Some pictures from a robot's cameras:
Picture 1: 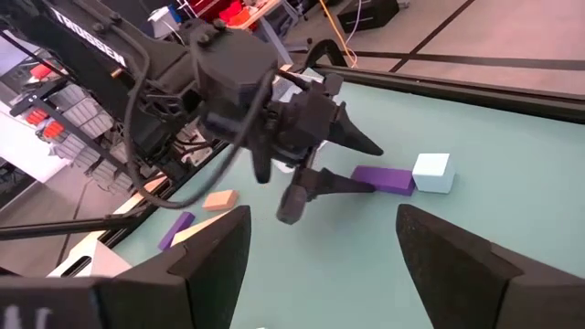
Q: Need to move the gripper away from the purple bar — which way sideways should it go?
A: Left
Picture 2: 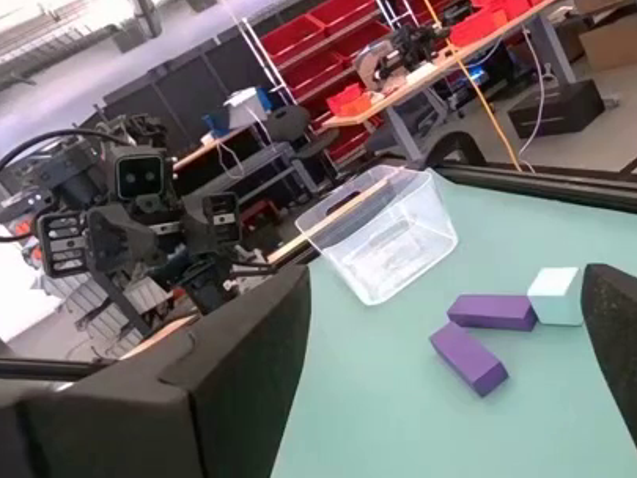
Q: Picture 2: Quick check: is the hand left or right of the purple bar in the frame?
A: Left
